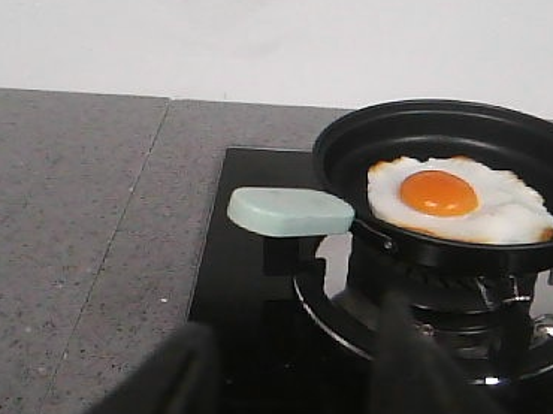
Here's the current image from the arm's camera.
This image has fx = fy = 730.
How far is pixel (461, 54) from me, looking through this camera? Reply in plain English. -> About 25.4 inches from the camera.
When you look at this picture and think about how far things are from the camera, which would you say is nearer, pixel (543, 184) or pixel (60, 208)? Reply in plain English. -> Closer: pixel (543, 184)
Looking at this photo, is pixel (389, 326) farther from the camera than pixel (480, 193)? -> no
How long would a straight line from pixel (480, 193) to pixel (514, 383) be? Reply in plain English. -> About 4.0 inches apart.
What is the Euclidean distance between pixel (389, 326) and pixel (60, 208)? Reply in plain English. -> They're about 17.0 inches apart.
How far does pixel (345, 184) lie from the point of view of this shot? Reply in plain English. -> About 16.5 inches.
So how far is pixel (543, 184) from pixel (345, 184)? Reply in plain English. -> Just about 4.8 inches.
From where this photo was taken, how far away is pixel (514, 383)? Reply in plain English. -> That's 14.6 inches.
